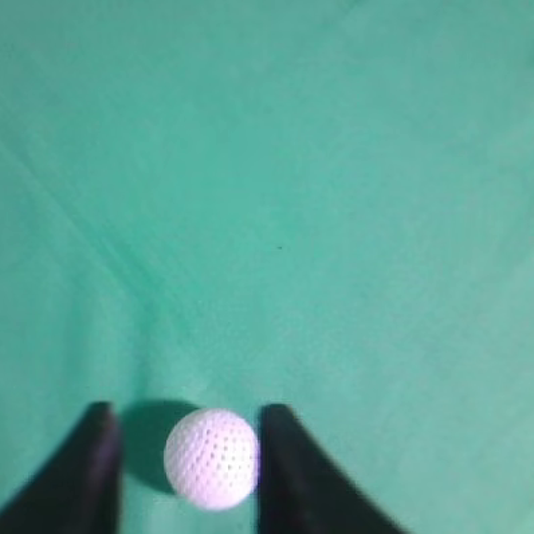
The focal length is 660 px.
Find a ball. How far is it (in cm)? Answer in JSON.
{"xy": [214, 447], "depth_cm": 26.6}
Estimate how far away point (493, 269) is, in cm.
31.7
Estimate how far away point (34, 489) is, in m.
0.084
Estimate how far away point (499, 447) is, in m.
0.297
